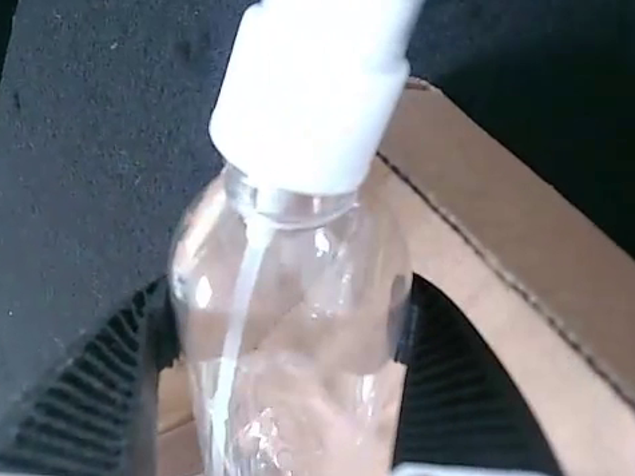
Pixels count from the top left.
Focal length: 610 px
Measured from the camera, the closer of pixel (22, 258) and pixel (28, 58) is pixel (28, 58).
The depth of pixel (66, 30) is 9.4 inches.
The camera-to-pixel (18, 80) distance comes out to 10.9 inches.
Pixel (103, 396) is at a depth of 3.7 inches.
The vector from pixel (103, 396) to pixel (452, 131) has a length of 3.3 inches.
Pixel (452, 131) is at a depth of 5.0 inches.
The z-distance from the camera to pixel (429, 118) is 5.0 inches.
